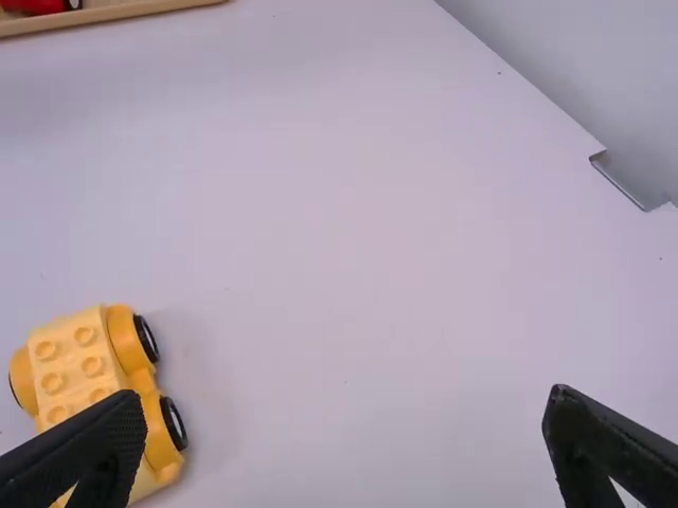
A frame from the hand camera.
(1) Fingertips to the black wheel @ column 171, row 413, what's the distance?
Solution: 132 millimetres
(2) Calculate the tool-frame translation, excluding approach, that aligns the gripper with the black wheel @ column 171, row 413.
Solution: left 80 millimetres / down 77 millimetres
